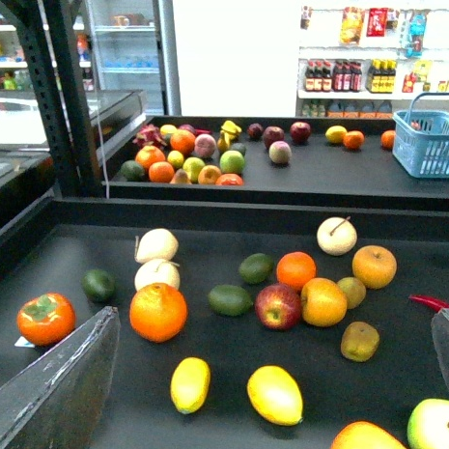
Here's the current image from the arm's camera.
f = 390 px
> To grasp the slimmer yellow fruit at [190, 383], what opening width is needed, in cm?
around 5.6 centimetres
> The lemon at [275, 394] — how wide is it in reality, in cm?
around 7.2 centimetres
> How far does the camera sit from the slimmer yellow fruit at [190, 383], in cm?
around 55.0 centimetres
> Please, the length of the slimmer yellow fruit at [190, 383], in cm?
around 8.1 centimetres
